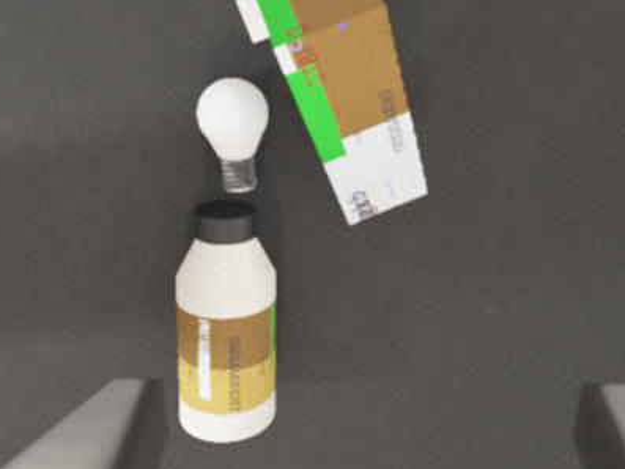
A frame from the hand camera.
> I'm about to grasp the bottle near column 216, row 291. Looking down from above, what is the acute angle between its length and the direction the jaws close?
88 deg
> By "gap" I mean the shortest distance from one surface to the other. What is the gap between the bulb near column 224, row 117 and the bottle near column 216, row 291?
8 millimeters
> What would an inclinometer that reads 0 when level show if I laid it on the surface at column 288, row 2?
52 deg
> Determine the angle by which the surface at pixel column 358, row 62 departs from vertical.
52 deg
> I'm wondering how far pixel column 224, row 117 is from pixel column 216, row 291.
81 millimeters
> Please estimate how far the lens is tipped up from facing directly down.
21 deg
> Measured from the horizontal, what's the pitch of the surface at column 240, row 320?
18 deg
